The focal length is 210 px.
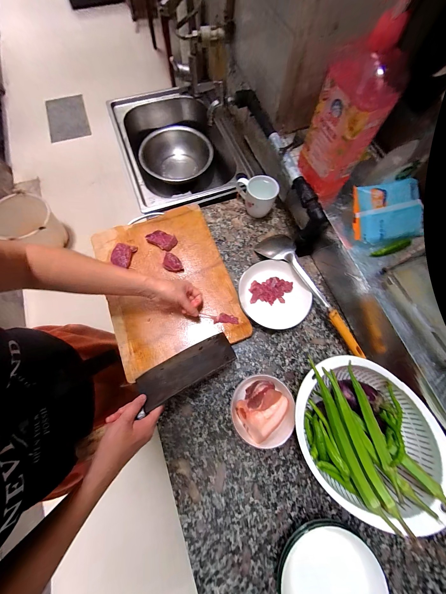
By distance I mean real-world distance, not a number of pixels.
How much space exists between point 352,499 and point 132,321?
53.3 cm

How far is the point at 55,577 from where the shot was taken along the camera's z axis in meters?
1.104

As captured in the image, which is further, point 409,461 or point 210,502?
point 210,502

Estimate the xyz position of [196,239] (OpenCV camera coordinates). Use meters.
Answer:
(-0.070, -0.152, 0.563)

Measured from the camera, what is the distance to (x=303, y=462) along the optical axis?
434 mm

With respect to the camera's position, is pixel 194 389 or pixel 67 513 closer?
pixel 67 513

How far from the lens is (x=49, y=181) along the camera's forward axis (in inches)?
57.85

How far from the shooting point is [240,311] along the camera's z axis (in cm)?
51.0

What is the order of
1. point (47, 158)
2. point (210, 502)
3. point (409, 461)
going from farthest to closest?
1. point (47, 158)
2. point (210, 502)
3. point (409, 461)

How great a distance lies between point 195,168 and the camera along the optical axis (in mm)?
903

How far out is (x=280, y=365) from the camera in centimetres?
49.3

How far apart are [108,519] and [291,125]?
209.7 centimetres

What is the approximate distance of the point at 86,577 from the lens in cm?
108.5

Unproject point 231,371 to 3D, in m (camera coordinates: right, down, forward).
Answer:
(0.018, 0.168, 0.486)

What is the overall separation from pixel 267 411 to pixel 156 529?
56.23 inches

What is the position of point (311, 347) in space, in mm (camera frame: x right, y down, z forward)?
(209, 119, 506)

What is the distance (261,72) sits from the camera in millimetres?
739

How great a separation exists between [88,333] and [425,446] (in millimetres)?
733

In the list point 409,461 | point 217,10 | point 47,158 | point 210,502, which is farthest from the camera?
point 47,158

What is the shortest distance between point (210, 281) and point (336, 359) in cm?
31.8

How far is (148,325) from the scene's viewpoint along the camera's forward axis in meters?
0.493

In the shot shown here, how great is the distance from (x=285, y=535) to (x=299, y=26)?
2.975ft

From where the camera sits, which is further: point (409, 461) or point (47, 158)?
point (47, 158)
